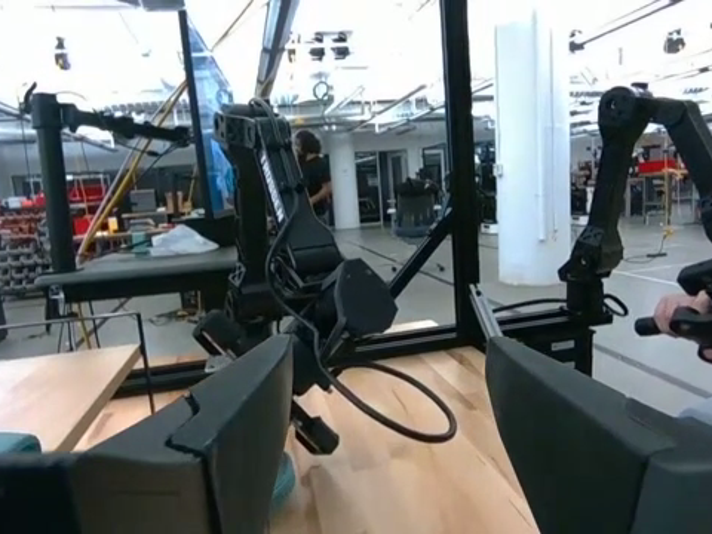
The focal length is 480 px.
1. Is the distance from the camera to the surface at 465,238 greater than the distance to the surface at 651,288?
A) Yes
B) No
B
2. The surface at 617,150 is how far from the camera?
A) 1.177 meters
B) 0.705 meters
B
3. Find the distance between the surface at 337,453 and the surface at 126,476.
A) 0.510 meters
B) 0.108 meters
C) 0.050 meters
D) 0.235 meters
A
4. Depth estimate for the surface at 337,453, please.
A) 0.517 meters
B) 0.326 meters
A
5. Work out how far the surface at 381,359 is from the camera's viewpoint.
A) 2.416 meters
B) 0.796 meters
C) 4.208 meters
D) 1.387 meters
B
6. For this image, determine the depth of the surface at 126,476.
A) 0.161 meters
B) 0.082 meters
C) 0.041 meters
C
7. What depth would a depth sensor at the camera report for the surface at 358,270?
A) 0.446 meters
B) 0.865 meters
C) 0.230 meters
A
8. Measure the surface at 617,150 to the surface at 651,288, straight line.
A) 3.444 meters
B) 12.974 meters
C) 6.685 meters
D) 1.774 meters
A
